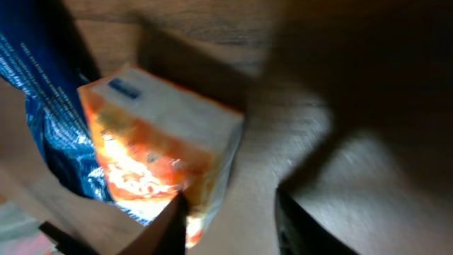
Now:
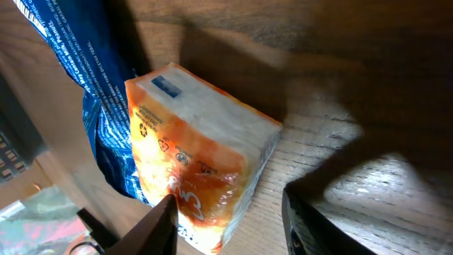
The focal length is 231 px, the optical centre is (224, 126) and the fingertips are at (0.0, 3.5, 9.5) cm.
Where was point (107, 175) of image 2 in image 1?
[62, 180]
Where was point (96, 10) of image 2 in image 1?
[28, 9]
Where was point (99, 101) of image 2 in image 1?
[42, 103]
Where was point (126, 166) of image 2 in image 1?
[81, 168]
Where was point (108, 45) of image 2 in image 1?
[46, 46]
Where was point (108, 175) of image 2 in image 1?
[64, 179]
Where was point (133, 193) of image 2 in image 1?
[91, 194]
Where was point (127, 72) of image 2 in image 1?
[70, 72]
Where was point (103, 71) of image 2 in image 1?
[42, 72]
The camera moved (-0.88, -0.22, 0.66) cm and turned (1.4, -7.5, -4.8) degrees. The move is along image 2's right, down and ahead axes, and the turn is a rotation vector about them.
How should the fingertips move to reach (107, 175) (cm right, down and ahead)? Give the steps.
Match in image 1: (62, 180)
Lens distortion: small
With the camera's turn undone = (62, 180) rotated by (-1.4, 7.5, 4.8) degrees = (99, 170)
Disparity in x = 99 - 107 = -8 px, too small to triangulate
Estimated depth: about 15.3 cm
Right of the camera = (x - centre x) * depth / focal length = (107 - 224) * 15.3 / 231 = -7.7 cm
Down from the camera = (y - centre y) * depth / focal length = (175 - 126) * 15.3 / 231 = 3.2 cm
From the fingertips = (right, down, depth) - fingertips = (-7.7, 3.2, 15.3) - (0.0, 3.5, 9.5) = (-7.7, -0.3, 5.8) cm
Between the fingers? no
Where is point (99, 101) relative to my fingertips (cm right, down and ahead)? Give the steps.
Match in image 1: (42, 103)
Lens distortion: small
With the camera's turn undone = (42, 103) rotated by (-1.4, 7.5, 4.8) degrees = (89, 98)
Disparity in x = 89 - 99 = -10 px
Pixels from centre = 89 - 224 = -135 px
Depth = (focal length * move right - pixels from centre * move ahead) / disparity = (231 * (-0.88) - (-135) * 0.66) / (-10) = (-203.28 - (-89.1)) / (-10) = -114.18 / (-10) = 11.4 cm
Right of the camera = (x - centre x) * depth / focal length = (99 - 224) * 11.4 / 231 = -6.2 cm
Down from the camera = (y - centre y) * depth / focal length = (101 - 126) * 11.4 / 231 = -1.2 cm
From the fingertips = (right, down, depth) - fingertips = (-6.2, -1.2, 11.4) - (0.0, 3.5, 9.5) = (-6.2, -4.7, 1.9) cm
Between the fingers? no
